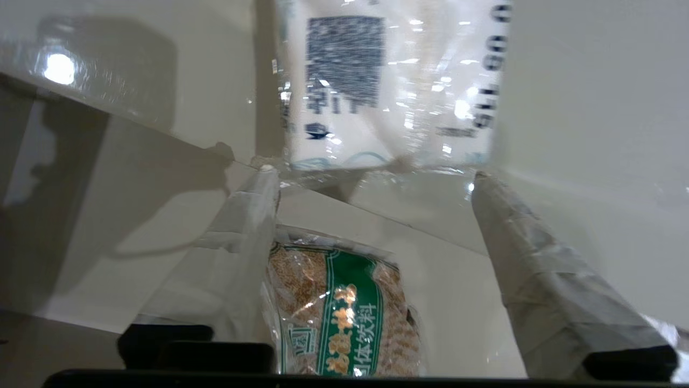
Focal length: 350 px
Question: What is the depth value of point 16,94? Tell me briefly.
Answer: That's 12.2 inches.

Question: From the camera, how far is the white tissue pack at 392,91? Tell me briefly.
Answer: That's 5.9 inches.

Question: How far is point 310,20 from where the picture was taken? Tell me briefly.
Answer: Close to 5.6 inches.

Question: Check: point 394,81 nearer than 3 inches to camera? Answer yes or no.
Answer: no

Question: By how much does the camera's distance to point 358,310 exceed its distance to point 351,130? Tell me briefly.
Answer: By about 9.2 inches.

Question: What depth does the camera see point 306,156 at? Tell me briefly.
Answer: The camera is 6.0 inches from point 306,156.

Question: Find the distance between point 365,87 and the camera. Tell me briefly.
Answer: Maybe 5.9 inches.

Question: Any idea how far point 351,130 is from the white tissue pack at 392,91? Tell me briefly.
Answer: That's roughly 1.0 inches.

